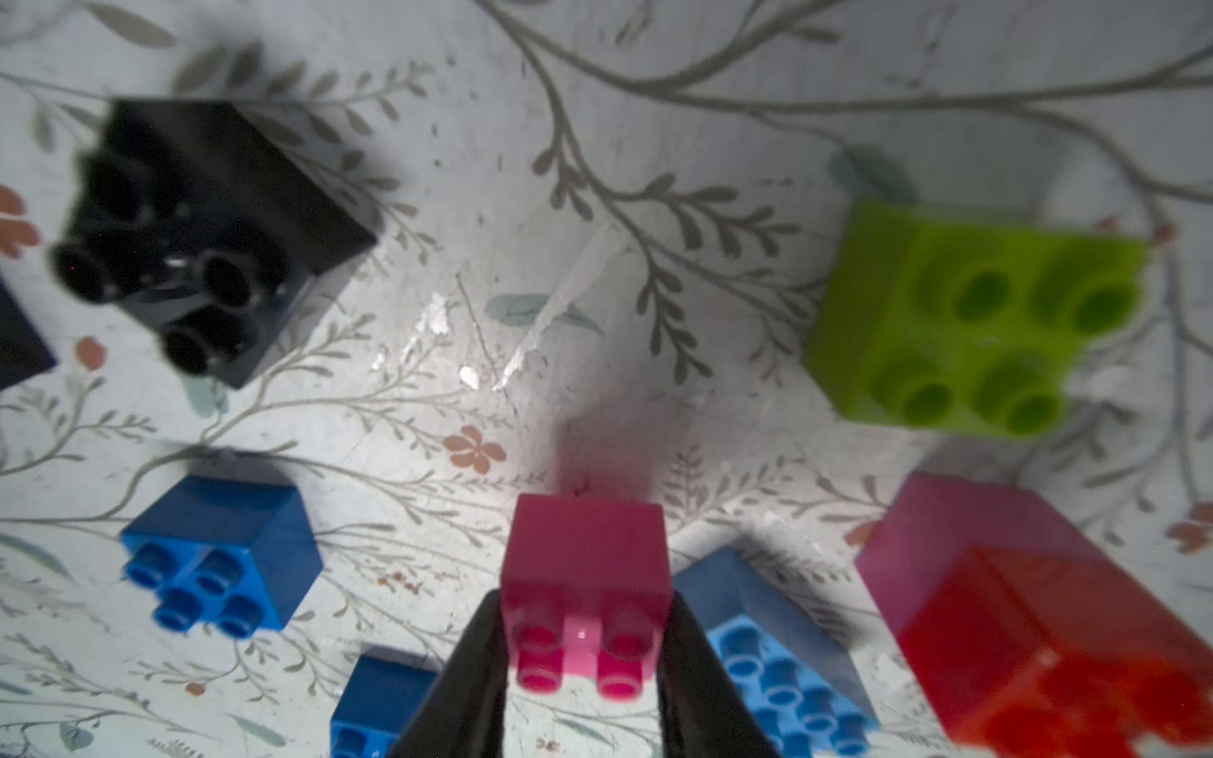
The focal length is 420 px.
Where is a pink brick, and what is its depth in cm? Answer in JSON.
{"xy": [587, 590], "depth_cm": 7.7}
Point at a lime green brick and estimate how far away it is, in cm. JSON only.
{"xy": [966, 309], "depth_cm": 6.0}
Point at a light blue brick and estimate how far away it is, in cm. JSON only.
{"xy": [793, 672], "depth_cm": 10.7}
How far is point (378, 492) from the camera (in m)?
0.11
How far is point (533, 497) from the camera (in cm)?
9.2
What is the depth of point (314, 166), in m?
0.08
